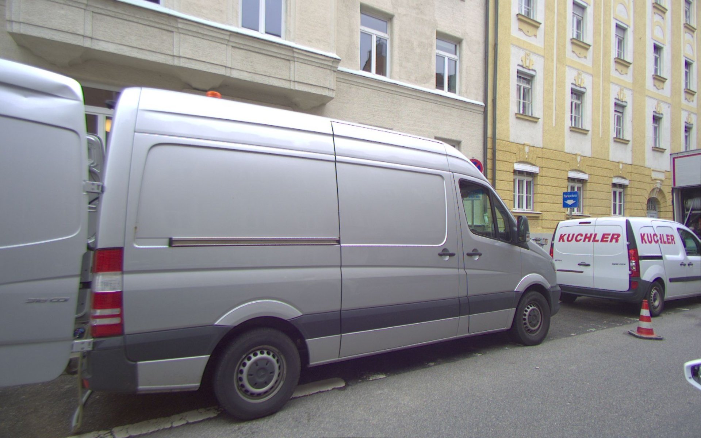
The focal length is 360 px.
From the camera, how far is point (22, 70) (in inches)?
91.1

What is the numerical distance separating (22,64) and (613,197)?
2248 centimetres

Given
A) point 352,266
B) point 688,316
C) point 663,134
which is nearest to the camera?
point 352,266

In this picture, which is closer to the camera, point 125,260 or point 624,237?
point 125,260

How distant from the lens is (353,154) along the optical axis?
3.56 m

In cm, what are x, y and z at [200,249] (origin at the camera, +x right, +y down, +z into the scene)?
(-116, 20, 274)

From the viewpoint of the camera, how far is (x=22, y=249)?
2223mm

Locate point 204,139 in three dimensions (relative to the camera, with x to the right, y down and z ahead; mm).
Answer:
(-1174, -619, 2838)

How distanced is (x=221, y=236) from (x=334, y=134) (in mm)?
1437

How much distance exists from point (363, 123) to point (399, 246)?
4.17 ft

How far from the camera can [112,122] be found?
8.44ft

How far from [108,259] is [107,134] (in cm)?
85

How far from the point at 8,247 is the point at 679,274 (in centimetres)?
978

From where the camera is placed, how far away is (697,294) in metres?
7.83

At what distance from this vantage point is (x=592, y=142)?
17.0m

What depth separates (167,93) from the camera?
2.76m

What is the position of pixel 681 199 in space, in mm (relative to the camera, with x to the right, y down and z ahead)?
(10072, -665, 11047)

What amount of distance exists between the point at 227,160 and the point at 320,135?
3.04ft

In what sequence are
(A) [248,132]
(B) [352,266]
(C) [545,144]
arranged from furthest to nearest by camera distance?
(C) [545,144] → (B) [352,266] → (A) [248,132]

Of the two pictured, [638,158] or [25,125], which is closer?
[25,125]

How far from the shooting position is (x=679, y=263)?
712cm

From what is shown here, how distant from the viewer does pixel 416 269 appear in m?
3.77

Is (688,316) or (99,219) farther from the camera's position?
(688,316)
